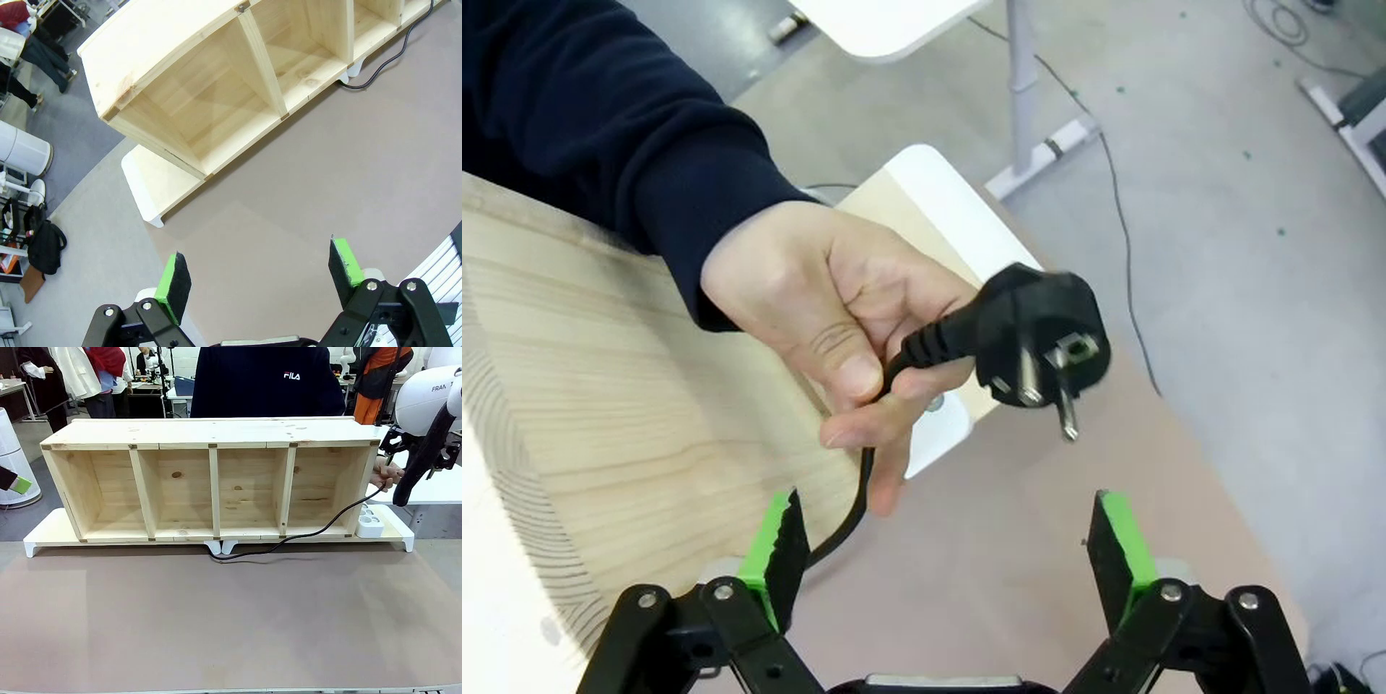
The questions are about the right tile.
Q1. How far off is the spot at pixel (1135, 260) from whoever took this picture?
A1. 125.6 centimetres

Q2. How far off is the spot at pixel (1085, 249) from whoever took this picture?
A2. 128.3 centimetres

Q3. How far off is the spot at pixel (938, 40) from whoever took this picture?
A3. 142.7 centimetres

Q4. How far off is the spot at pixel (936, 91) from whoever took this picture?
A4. 141.0 centimetres

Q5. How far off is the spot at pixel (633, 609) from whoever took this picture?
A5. 8.2 centimetres

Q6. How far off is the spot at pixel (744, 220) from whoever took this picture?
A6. 19.5 centimetres

